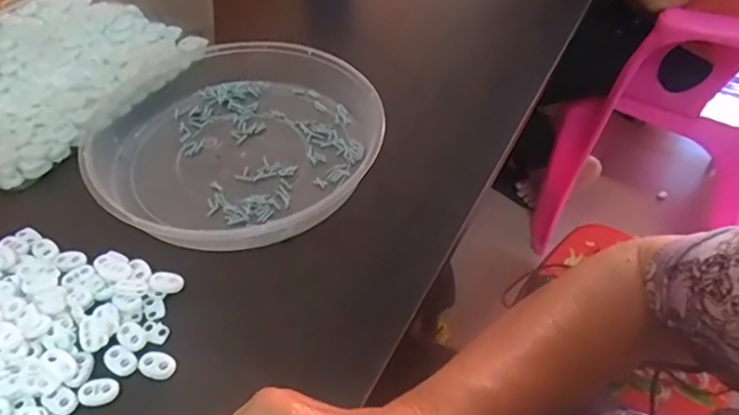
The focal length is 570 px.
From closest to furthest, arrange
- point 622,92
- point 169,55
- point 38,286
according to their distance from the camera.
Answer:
1. point 38,286
2. point 169,55
3. point 622,92

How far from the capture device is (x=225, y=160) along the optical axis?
1.581 feet

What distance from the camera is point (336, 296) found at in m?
0.417

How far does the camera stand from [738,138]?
114.5cm

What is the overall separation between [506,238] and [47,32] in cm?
104.7

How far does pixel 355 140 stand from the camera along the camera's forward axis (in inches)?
19.30

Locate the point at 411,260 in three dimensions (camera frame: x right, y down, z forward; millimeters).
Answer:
(33, 41, 439)

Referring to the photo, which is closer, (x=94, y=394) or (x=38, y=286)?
(x=94, y=394)

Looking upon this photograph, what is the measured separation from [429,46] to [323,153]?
1.619 ft

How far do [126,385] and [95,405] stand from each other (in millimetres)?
19

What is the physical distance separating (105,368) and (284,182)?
18.9 centimetres

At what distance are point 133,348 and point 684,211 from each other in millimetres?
1456

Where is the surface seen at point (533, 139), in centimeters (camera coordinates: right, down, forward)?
(39.3, -16.3, 135.7)

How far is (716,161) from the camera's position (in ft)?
4.085

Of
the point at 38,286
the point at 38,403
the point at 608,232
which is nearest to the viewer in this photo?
the point at 38,403

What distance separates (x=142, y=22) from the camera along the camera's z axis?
2.030ft

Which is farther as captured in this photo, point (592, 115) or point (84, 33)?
point (592, 115)

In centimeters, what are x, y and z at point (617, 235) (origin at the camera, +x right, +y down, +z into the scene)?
(36.6, 4.2, 83.7)

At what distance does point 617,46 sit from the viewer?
1.026 meters

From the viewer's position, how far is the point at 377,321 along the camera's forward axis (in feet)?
1.381

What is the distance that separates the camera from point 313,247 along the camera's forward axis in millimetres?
419

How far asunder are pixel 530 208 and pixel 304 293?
44.98 inches

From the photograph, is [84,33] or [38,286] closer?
[38,286]
